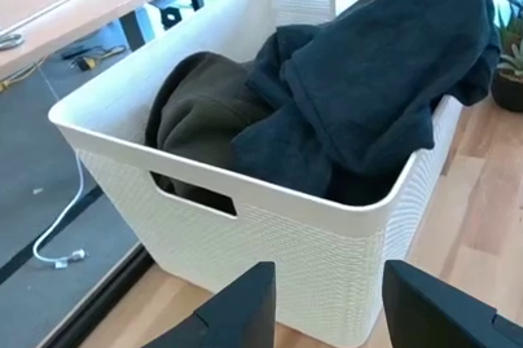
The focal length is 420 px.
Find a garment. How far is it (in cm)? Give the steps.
Position in the image: (351, 74)
Edge pixels: (233, 150), (498, 49)
Apparent size = √((498 - 233)² + (150 - 49)²) = 284 px
Actual size ≈ 19.8 cm
Distance = focal length · actual size / apparent size = 420 · 19.8 / 284 = 29.3 cm
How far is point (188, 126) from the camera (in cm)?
32.9
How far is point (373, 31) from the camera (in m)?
0.282
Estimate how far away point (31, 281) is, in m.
1.513
